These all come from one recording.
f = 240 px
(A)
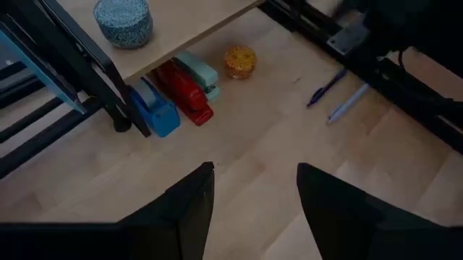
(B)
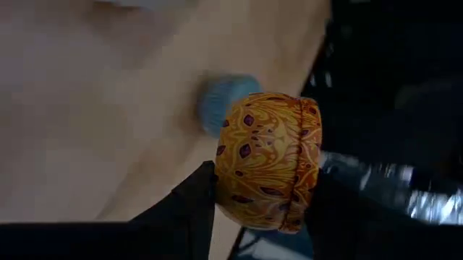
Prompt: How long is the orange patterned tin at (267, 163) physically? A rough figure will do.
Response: 2 in

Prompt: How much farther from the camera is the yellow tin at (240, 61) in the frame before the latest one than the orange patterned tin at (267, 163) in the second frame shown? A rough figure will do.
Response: 15 in

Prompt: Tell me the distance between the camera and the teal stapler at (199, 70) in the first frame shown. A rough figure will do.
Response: 16 in

